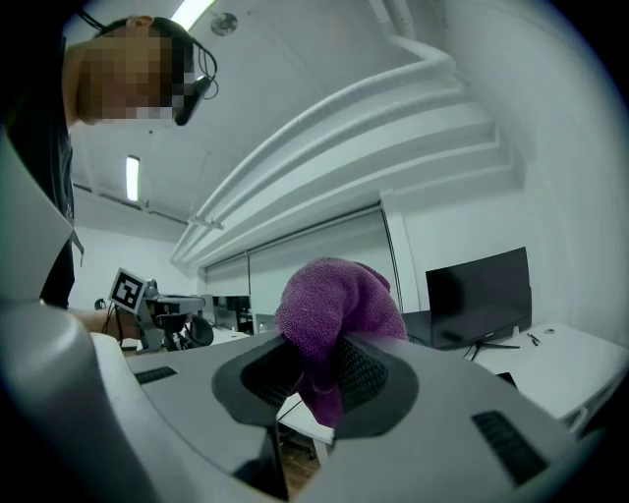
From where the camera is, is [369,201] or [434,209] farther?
[369,201]

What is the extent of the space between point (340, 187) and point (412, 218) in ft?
1.91

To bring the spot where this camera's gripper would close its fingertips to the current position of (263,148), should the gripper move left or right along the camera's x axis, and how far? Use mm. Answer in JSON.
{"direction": "left", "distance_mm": 314}

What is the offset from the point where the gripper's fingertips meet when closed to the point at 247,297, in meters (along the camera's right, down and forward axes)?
(-0.933, 0.562, 1.696)

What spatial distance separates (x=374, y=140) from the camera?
865 millimetres

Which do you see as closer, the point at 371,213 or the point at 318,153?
the point at 318,153

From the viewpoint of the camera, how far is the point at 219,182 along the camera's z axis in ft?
7.46

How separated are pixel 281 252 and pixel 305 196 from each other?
661 mm

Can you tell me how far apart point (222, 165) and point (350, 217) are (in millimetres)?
2258

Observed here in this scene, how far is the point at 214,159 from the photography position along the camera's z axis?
182.9cm

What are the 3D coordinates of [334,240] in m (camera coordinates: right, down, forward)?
(0.141, -0.091, 1.283)

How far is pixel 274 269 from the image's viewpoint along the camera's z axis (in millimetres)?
1607

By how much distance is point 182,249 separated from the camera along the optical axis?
2.23m

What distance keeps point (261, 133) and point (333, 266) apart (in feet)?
7.62

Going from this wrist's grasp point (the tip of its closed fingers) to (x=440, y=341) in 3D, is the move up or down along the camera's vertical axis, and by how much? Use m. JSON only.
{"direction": "down", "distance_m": 0.331}

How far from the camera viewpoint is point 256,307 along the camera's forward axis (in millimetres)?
1690

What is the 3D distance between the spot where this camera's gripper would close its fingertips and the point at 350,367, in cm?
4.5

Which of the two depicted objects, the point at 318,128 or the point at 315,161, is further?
the point at 318,128

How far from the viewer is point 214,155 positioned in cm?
176.6

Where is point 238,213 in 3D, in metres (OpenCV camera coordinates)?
(-0.940, -0.434, 1.592)

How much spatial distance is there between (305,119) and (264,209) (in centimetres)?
92.7

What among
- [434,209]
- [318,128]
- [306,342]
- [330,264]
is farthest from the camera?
[318,128]

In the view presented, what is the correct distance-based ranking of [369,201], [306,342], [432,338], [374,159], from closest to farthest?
[306,342], [432,338], [374,159], [369,201]

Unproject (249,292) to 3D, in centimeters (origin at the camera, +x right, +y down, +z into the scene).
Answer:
(-90.5, 54.5, 179.8)

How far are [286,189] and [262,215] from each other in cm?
40.8

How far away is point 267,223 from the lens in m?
1.47

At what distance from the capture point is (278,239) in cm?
159.3
